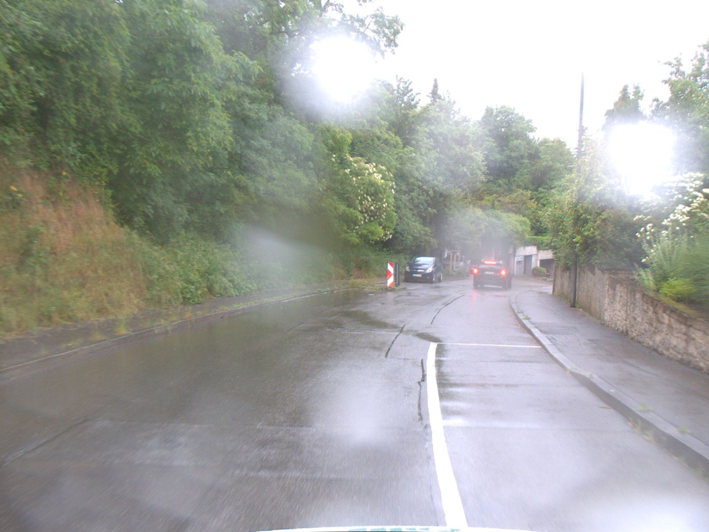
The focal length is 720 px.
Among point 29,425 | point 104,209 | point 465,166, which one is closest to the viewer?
point 29,425

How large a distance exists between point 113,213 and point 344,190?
56.9 ft

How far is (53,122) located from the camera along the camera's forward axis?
1452cm

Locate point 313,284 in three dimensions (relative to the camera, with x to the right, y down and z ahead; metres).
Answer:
(-1.75, 0.73, 30.07)

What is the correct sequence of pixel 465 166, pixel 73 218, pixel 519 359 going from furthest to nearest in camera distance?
pixel 465 166
pixel 73 218
pixel 519 359

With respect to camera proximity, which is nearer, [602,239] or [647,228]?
[647,228]

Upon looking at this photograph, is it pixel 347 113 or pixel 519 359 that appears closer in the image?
pixel 519 359

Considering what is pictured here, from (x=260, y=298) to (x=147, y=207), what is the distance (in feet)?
14.4

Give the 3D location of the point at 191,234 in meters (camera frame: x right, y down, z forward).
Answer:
(-5.24, -0.98, 23.17)

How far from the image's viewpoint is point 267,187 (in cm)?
2783

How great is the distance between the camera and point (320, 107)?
35.5 metres

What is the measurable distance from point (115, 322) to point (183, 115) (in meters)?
6.18

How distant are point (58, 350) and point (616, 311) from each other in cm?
1041

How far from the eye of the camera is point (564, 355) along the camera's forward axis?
35.9ft

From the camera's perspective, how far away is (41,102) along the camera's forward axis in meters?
14.5

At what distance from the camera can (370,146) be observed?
40.9 metres

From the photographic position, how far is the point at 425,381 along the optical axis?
9.03 meters

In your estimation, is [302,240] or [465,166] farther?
[465,166]

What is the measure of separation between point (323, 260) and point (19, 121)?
61.0 ft

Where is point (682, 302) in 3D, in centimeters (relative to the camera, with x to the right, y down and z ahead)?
(500, 53, 1082)

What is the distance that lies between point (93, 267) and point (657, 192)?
12.5 meters

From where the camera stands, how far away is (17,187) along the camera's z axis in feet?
44.3

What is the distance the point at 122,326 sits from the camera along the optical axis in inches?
481
